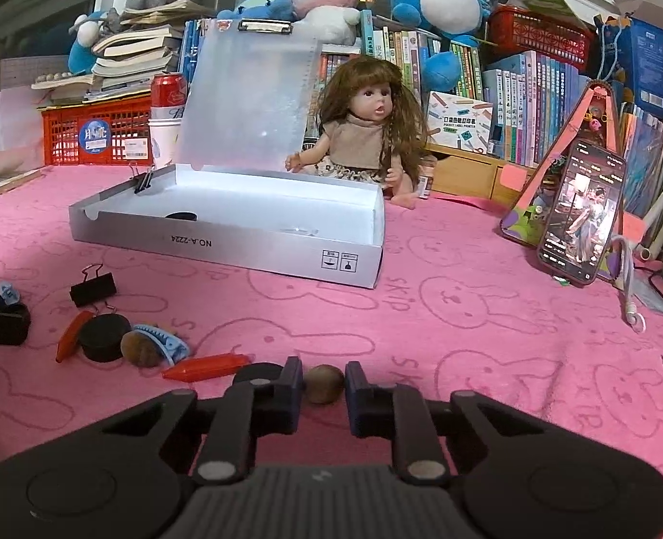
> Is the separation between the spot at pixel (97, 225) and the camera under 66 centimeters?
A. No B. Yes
B
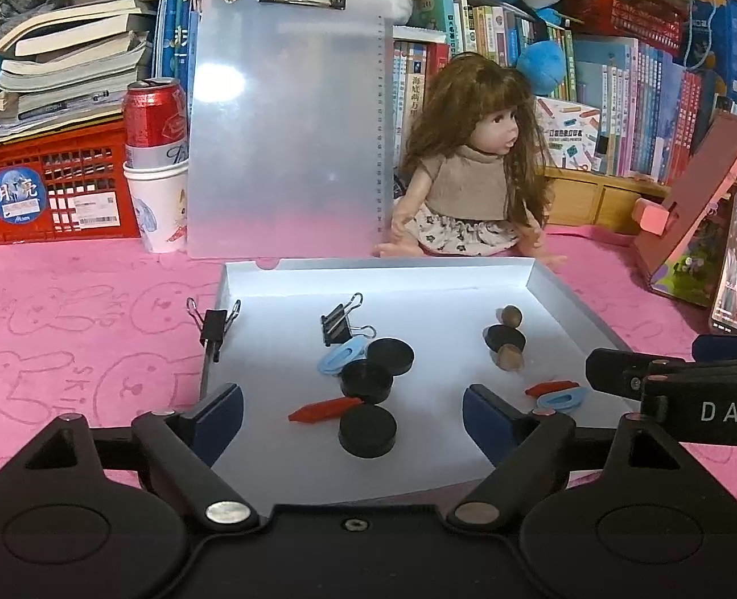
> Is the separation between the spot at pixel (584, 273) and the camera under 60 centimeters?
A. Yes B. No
A
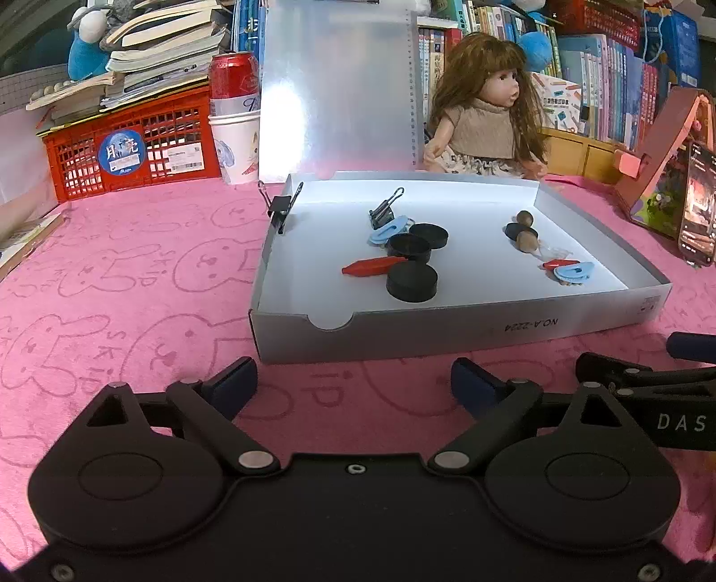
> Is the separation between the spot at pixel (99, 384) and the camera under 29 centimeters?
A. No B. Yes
B
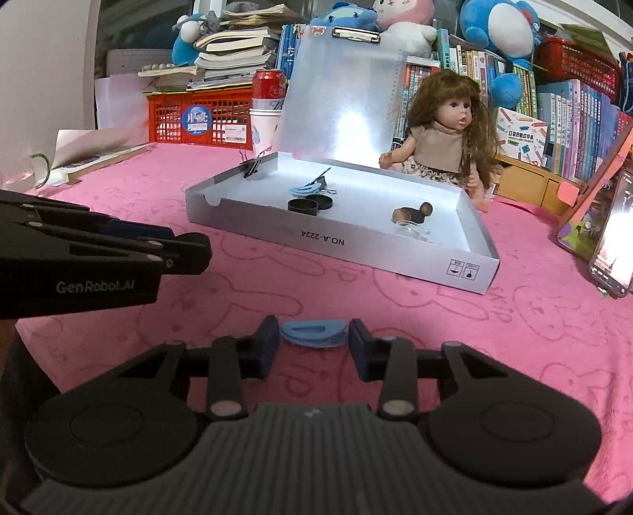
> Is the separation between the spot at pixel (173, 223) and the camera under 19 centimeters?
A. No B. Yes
A
